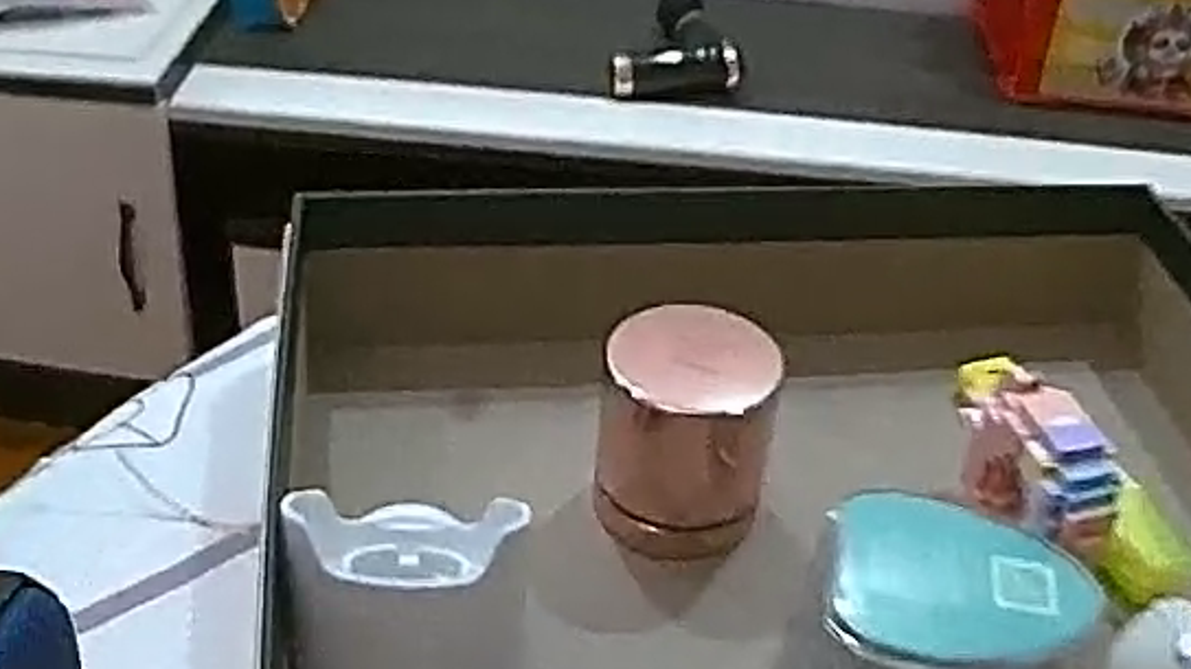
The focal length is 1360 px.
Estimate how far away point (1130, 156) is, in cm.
125.1
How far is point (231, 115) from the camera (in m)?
1.18
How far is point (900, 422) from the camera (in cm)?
40.6
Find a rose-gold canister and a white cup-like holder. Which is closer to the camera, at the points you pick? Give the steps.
Rose-gold canister: at (689, 428), depth ≈ 32.8 cm
White cup-like holder: at (404, 613), depth ≈ 27.0 cm
Compare the depths: 27.0 < 32.8
Closer to the camera: white cup-like holder
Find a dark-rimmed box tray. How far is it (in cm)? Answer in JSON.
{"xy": [281, 613], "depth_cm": 27.0}
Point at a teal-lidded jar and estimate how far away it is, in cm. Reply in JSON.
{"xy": [955, 643], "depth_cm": 28.6}
